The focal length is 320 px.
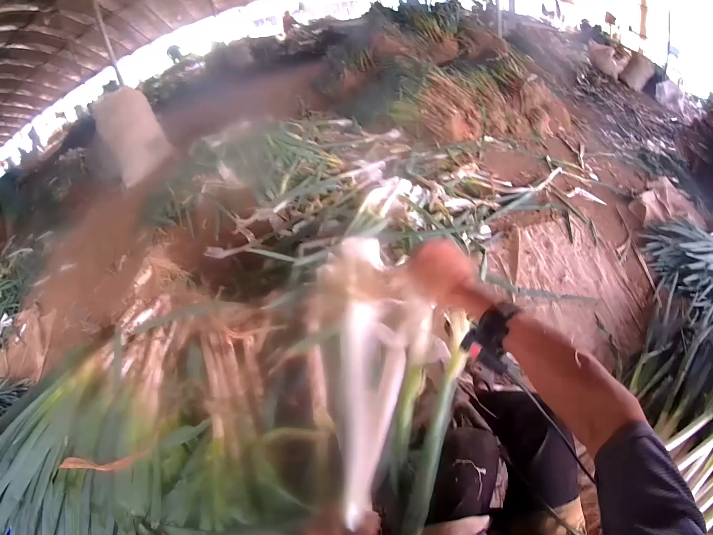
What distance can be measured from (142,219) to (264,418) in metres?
1.756

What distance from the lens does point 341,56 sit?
2310 millimetres

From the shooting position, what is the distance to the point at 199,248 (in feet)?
4.692

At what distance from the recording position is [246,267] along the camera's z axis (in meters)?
1.259

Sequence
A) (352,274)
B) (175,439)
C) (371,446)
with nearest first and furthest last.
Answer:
(371,446) → (175,439) → (352,274)

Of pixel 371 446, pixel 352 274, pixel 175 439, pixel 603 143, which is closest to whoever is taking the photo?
pixel 371 446

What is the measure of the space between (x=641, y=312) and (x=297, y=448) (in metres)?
1.183

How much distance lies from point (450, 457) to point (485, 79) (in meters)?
2.219

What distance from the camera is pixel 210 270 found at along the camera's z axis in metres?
1.313

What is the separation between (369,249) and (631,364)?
93.3cm

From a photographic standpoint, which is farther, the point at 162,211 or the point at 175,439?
the point at 162,211

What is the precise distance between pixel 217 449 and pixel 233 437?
1.60 inches

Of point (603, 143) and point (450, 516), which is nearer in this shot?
point (450, 516)

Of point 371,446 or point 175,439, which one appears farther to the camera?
point 175,439

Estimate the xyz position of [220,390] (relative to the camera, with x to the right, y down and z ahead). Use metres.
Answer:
(-0.270, 0.248, 0.571)

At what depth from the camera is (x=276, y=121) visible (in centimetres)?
179.2

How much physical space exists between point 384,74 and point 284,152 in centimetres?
103.4

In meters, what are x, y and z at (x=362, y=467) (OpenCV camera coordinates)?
(0.012, 0.223, 0.310)

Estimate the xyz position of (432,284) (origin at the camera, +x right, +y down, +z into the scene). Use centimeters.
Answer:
(9.3, 2.1, 38.6)

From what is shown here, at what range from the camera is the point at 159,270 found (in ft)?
2.239

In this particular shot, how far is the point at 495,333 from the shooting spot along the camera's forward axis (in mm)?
325

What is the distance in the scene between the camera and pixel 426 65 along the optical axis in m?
1.783

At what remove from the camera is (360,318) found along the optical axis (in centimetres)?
34.8
